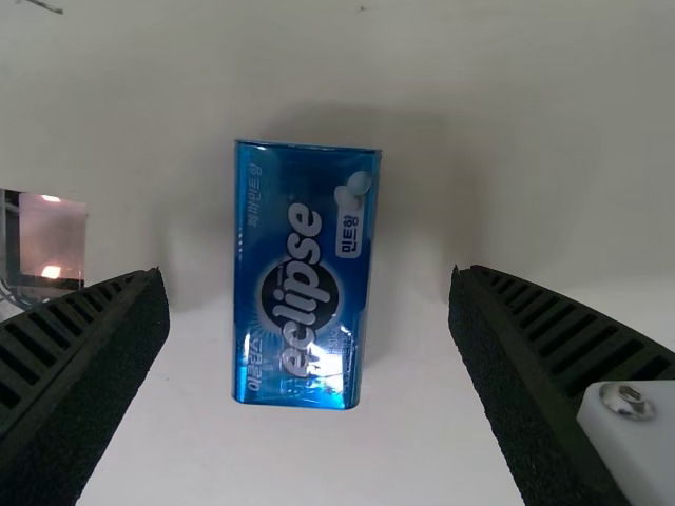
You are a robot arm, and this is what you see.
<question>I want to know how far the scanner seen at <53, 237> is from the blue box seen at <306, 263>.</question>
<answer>3.3 inches</answer>
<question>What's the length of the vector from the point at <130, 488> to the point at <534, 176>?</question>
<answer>7.0 inches</answer>
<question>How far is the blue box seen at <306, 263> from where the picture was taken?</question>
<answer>4.3 inches</answer>
